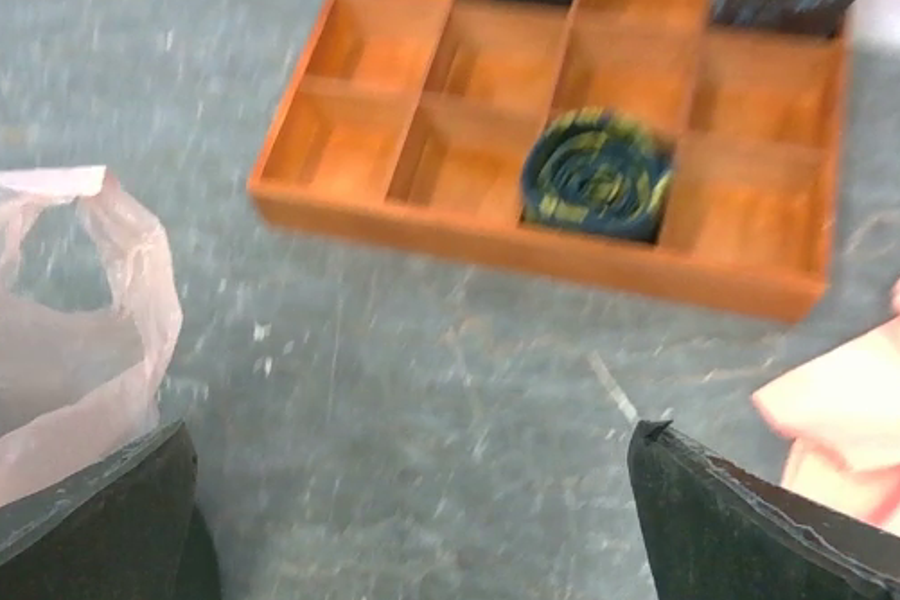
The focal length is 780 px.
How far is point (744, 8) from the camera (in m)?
0.47
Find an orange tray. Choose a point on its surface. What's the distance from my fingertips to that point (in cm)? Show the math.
Where the fingertips would meet: pixel (410, 440), depth ≈ 15.0 cm
Orange tray: pixel (435, 79), depth ≈ 52.9 cm
Forward = object depth − fingertip depth = 52.9 − 15.0 = 37.9 cm
Right of the fingertips ≈ 1.3 cm
Down from the fingertips ≈ -20.3 cm
Straight-line distance = √(forward² + right² + down²) = √(37.9² + 1.3² + (-20.3)²) = 43.0 cm
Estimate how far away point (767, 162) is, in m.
0.47
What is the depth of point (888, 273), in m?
0.47
